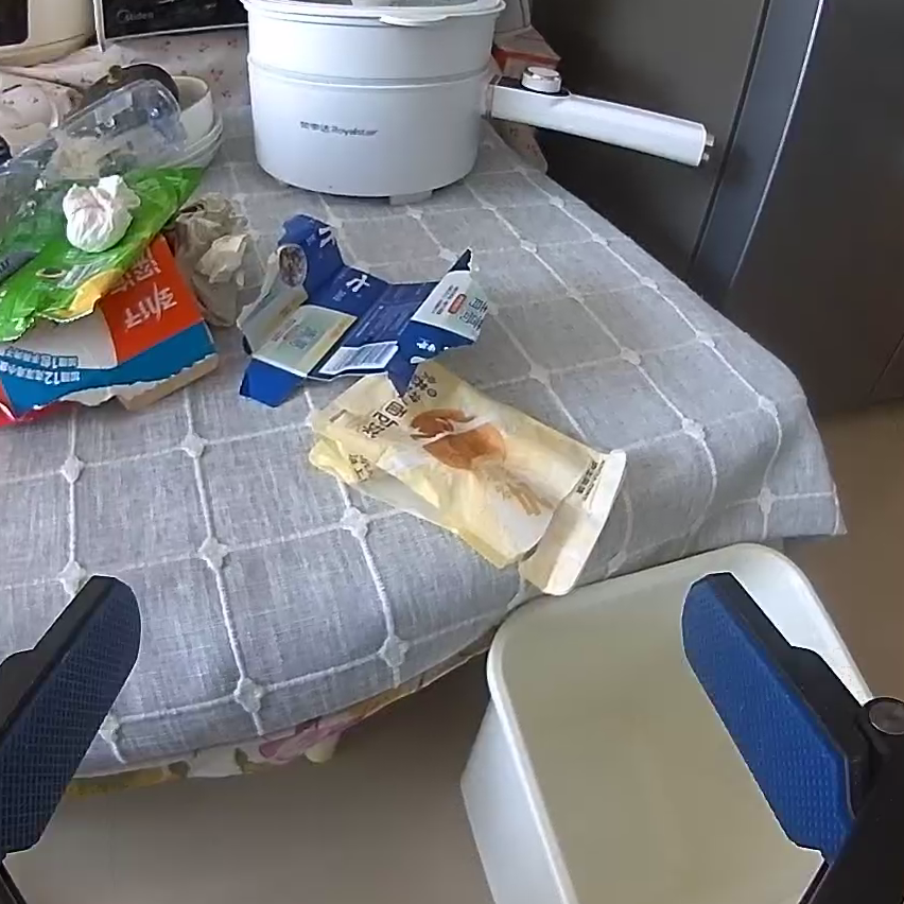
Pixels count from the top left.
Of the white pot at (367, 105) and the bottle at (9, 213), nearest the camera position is the bottle.
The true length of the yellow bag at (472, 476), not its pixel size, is 15.4 cm.
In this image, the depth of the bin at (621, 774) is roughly 39.1 cm.
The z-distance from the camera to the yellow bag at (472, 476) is 31.5 cm.
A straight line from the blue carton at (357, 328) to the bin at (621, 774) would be 36.3 cm long.
